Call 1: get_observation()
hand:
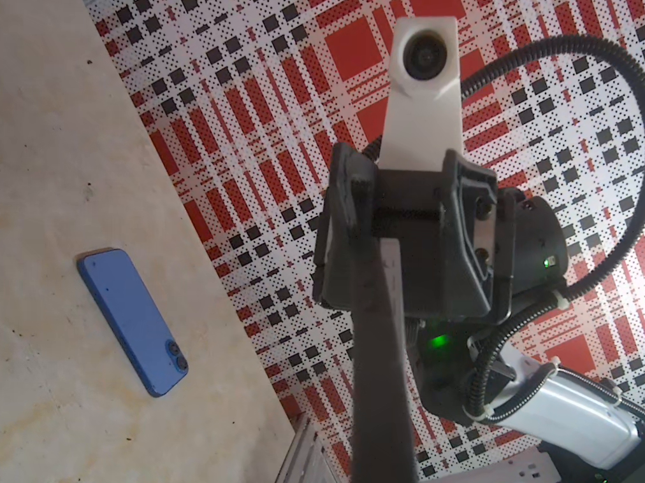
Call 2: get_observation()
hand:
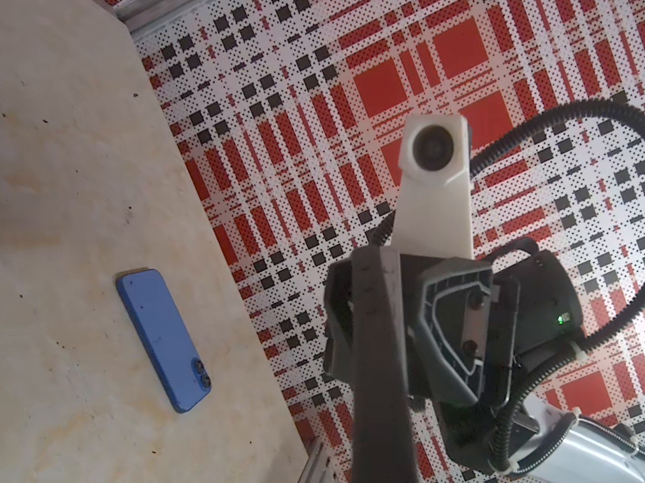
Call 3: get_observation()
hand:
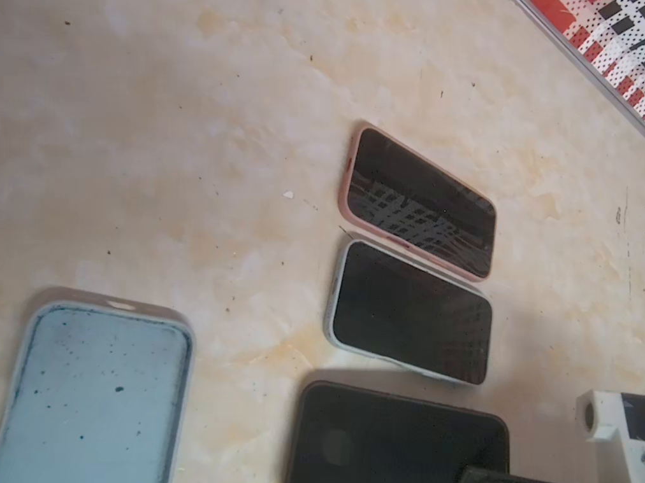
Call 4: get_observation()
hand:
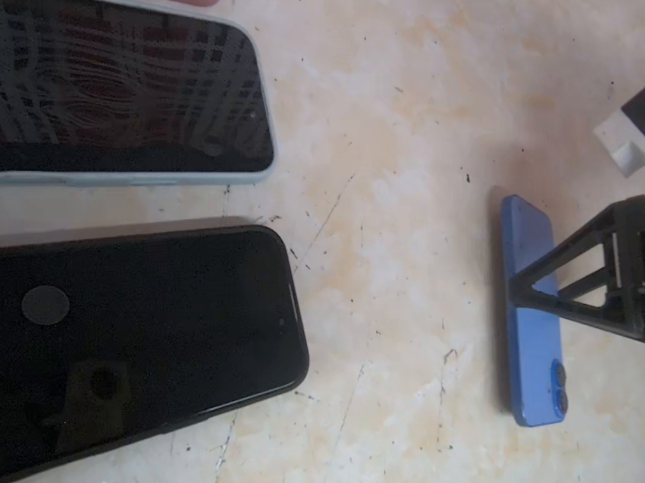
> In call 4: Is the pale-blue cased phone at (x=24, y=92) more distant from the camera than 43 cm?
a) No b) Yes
a
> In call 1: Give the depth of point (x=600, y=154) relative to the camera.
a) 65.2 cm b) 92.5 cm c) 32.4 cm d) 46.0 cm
a
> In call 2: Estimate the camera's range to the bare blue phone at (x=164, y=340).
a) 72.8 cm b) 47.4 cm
b
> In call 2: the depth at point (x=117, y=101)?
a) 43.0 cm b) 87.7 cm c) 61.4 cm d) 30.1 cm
c
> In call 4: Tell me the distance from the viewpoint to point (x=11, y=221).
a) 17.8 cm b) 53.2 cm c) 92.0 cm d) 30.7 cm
a
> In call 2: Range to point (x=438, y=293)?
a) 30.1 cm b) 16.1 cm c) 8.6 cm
b
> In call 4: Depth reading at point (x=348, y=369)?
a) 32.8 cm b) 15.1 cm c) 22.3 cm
c
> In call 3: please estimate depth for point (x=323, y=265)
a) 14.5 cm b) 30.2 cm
b
